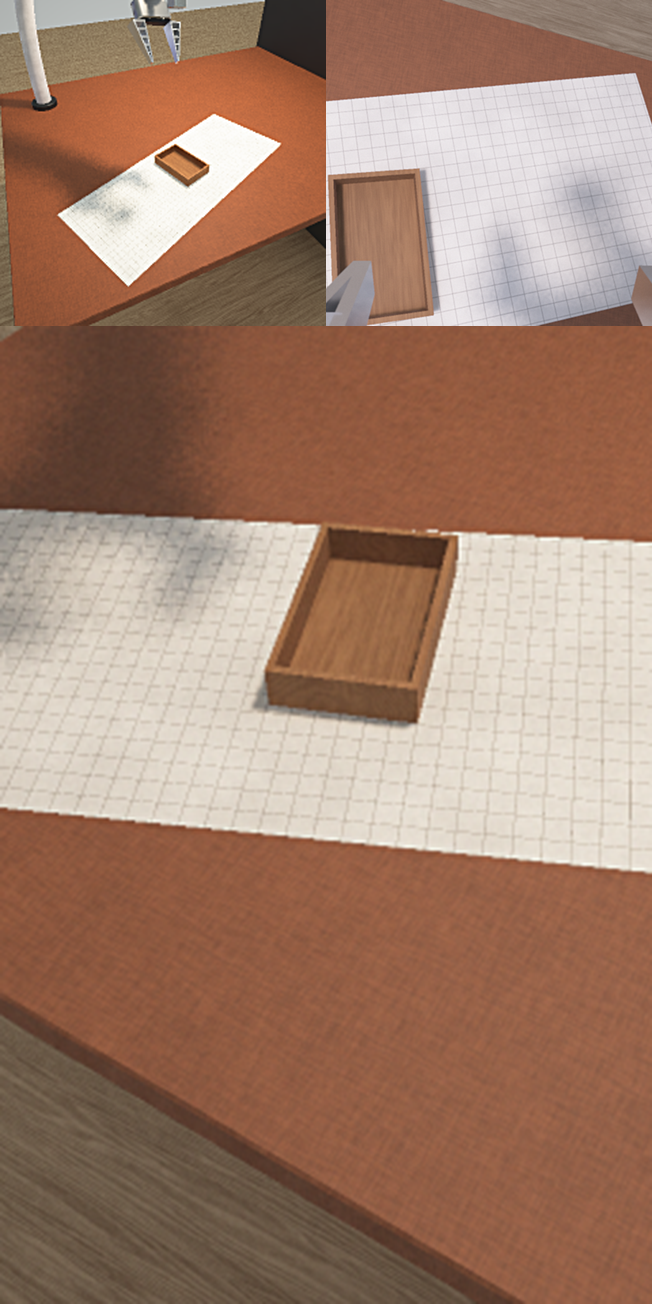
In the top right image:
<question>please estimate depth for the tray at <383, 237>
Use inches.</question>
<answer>Depth: 15.0 inches.</answer>
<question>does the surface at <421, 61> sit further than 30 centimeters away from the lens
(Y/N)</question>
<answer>Y</answer>
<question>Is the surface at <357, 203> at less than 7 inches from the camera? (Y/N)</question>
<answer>N</answer>
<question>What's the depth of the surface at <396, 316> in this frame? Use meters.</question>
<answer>Roughly 0.343 meters.</answer>
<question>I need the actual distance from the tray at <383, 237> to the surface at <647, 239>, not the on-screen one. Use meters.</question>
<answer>Approximately 0.283 meters.</answer>
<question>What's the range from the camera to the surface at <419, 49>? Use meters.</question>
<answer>Around 0.447 meters.</answer>
